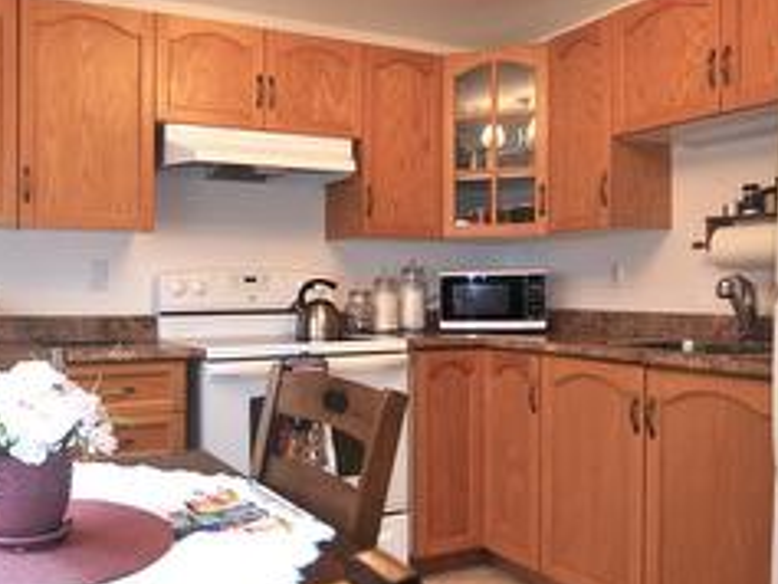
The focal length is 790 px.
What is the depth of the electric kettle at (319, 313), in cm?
321.0
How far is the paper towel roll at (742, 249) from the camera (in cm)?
246.9
